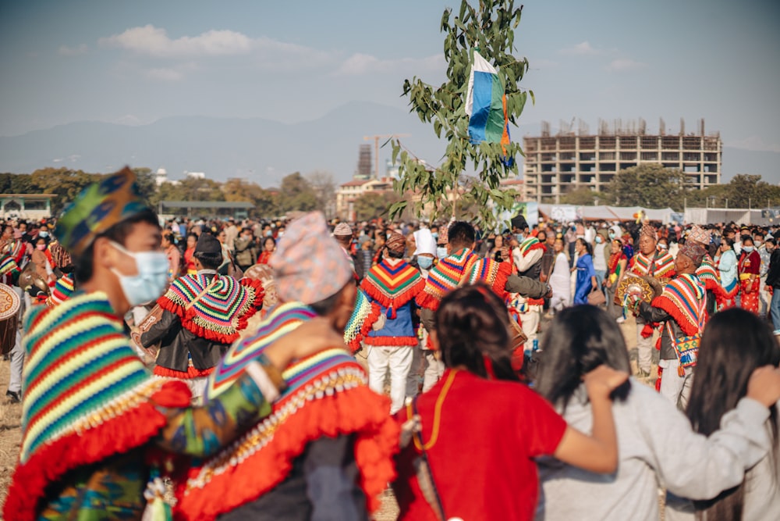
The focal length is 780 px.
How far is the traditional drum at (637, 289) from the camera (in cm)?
756.2
